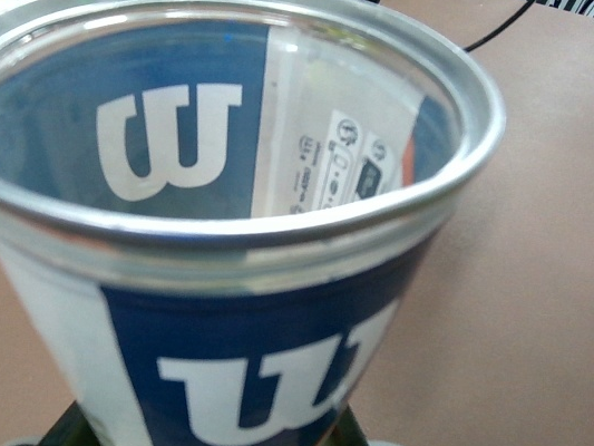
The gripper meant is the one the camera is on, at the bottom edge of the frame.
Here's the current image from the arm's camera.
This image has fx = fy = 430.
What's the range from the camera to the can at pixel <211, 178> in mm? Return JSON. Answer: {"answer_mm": 154}
